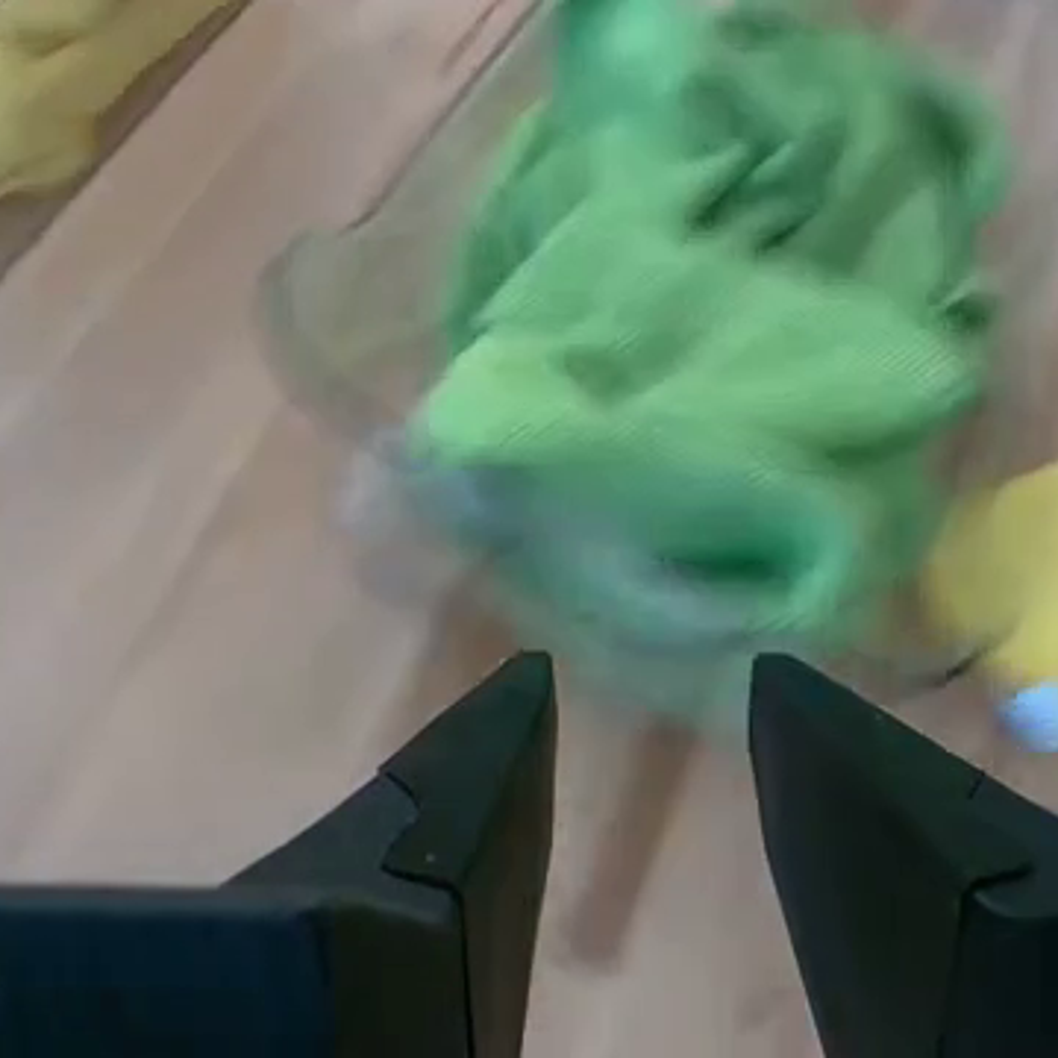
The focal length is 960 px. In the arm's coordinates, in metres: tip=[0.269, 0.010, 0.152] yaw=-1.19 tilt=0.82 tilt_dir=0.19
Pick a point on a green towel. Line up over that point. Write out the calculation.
Green towel: pixel (724, 307)
Spot straight below the gripper: (499, 875)
Offset right in the picture ≈ 0.039 m
Offset up in the picture ≈ 0.119 m
Picture right, in the arm's axes = (cos(yaw), sin(yaw)) = (cos(-1.19), sin(-1.19)) = (0.372, -0.928)
Picture up, in the arm's axes = (-sin(yaw), cos(yaw)) = (0.928, 0.372)
Move = offset right * picture right + offset up * picture up = 0.039 * (0.372, -0.928) + 0.119 * (0.928, 0.372) = (0.125, 0.008) m
Target = tip + move = (0.269, 0.010) + (0.125, 0.008) = (0.394, 0.018) m
Length of the move = sqrt(0.125^2 + 0.008^2) = 0.125 m
Lined up before moving (within 0.02 m)? 0.125 >= 0.02, so no
